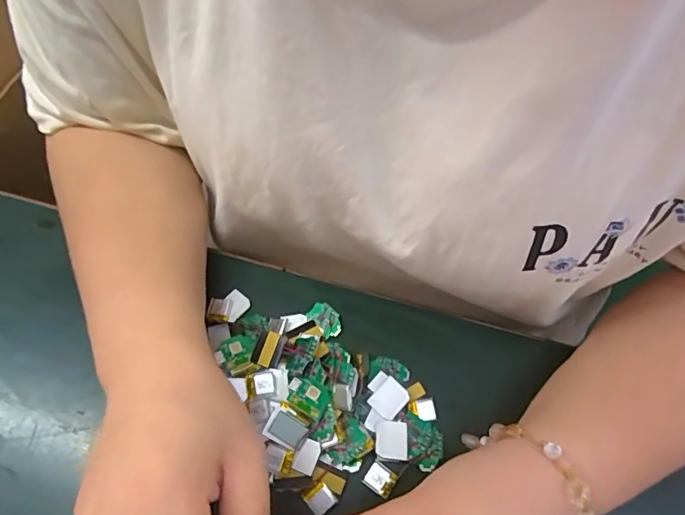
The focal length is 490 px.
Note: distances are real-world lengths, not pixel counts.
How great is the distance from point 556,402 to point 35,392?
1.014 ft

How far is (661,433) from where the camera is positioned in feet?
0.792

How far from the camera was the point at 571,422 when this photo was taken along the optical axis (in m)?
0.235

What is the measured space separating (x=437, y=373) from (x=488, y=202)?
0.485 feet

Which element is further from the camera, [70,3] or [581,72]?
[70,3]

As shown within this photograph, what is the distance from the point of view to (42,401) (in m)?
0.303

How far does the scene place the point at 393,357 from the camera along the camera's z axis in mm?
322

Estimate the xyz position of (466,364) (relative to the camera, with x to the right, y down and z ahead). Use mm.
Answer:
(84, 73, 330)

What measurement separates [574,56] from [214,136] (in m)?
0.169

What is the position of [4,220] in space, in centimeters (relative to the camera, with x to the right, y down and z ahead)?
(-25.9, -2.9, 37.4)

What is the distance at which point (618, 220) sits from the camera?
0.220 meters

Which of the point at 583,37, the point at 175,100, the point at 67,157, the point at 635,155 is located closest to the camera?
the point at 583,37

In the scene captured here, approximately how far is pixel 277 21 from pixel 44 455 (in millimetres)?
278

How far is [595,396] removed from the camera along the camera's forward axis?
24.7 cm

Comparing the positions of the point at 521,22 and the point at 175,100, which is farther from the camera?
the point at 175,100

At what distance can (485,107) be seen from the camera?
203 mm

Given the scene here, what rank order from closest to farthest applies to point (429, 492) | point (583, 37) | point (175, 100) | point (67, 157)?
point (583, 37)
point (429, 492)
point (175, 100)
point (67, 157)

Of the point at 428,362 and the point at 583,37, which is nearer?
the point at 583,37

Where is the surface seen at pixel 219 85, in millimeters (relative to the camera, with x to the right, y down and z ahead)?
(-58, -82, 232)

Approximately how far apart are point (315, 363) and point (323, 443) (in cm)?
4.6

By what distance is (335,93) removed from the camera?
0.700 feet

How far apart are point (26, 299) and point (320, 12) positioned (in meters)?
0.288

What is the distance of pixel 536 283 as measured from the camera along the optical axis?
258 mm
